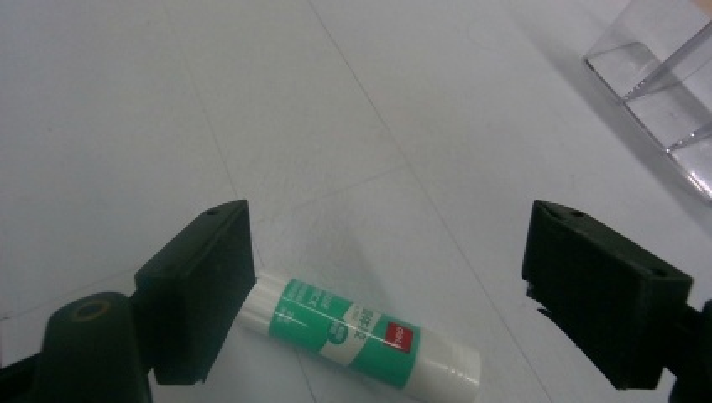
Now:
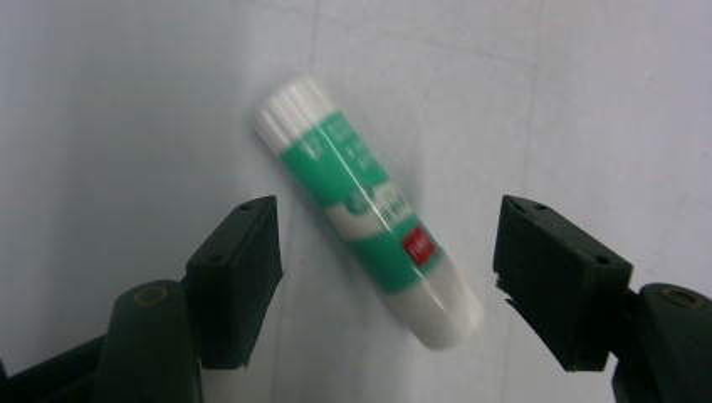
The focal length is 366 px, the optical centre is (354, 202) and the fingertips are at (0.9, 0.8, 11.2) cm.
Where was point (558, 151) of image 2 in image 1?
[463, 205]
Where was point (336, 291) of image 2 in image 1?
out of view
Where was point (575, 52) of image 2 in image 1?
[428, 140]
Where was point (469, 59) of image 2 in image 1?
[362, 188]
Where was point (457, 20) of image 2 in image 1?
[340, 170]
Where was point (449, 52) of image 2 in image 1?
[347, 192]
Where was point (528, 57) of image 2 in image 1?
[400, 162]
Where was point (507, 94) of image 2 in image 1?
[403, 192]
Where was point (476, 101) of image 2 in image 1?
[384, 210]
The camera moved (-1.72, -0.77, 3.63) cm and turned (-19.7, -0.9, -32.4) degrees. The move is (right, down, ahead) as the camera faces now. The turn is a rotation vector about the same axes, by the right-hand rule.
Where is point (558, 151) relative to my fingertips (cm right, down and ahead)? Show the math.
Match in image 1: (463, 205)
Lens distortion: small
With the camera's turn undone = (463, 205) rotated by (19.7, 0.9, 32.4) degrees = (488, 145)
Shift in x = 488 - 558 = -70 px
Pixels from centre = 488 - 354 = 134 px
Depth = (focal length · move right - pixels from centre · move ahead) / shift = (366 · (-1.72) - 134 · 3.63) / (-70) = (-629.52 - 486.42) / (-70) = -1115.94 / (-70) = 15.9 cm
Right of the camera = (x - centre x) · depth / focal length = (558 - 354) · 15.9 / 366 = 8.9 cm
Down from the camera = (y - centre y) · depth / focal length = (151 - 202) · 15.9 / 366 = -2.2 cm
Offset = (right, down, depth) - fingertips = (8.9, -2.2, 15.9) - (0.9, 0.8, 11.2) = (8.0, -3.0, 4.7) cm
Between the fingers? no
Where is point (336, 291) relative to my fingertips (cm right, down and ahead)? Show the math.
Match in image 1: out of view, so can't triangulate
Depth ≈ 13.5 cm
Right of the camera = (x - centre x) · depth / focal length = (336 - 354) · 13.5 / 366 = -0.7 cm
Down from the camera = (y - centre y) · depth / focal length = (291 - 202) · 13.5 / 366 = 3.3 cm
Offset = (right, down, depth) - fingertips = (-0.7, 3.3, 13.5) - (0.9, 0.8, 11.2) = (-1.6, 2.5, 2.3) cm
Between the fingers? no
